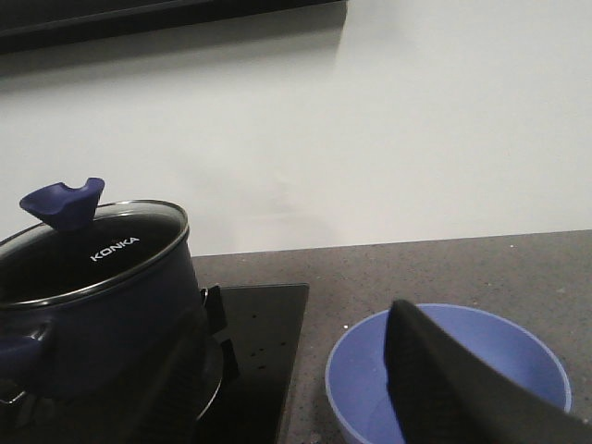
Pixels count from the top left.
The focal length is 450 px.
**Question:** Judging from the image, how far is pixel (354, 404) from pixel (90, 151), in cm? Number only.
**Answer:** 48.3

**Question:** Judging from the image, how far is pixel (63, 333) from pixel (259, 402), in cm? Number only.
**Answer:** 16.7

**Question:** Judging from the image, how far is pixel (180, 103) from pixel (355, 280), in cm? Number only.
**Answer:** 30.8

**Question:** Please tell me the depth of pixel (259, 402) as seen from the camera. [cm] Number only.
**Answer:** 38.0

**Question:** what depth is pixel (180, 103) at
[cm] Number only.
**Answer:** 56.8

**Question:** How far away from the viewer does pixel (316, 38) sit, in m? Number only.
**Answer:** 0.518

